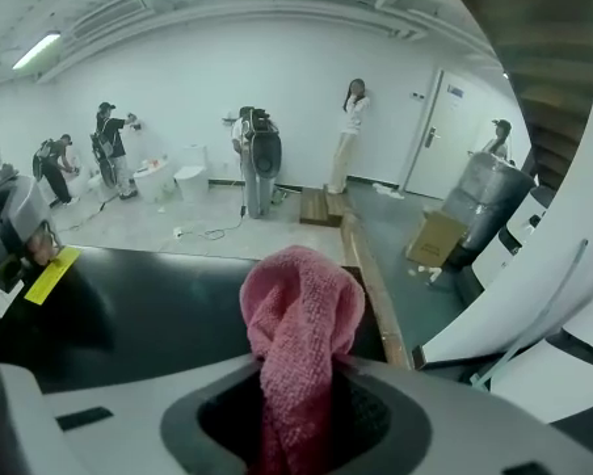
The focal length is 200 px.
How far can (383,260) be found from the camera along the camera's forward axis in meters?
1.746

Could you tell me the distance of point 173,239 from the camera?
2144 millimetres

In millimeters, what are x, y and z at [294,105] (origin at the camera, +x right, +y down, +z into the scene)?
(-25, -1886, 2584)

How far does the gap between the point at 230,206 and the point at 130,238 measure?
1.401 metres

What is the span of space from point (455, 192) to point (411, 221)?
2.624 feet

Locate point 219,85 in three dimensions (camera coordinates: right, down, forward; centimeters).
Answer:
(-106.8, -217.0, 237.0)

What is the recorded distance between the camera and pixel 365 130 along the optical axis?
2.802 m

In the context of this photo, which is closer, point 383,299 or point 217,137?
point 383,299

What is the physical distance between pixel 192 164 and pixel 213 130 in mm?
618

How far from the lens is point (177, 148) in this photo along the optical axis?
2859 millimetres

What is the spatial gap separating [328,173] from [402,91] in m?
1.714

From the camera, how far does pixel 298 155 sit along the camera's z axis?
9.901 ft

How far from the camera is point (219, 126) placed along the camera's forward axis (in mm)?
2712

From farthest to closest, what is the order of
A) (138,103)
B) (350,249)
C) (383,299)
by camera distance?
(138,103)
(350,249)
(383,299)

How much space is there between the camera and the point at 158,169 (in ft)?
8.382

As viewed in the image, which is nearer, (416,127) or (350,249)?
(350,249)

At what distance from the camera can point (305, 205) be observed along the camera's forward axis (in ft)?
9.169
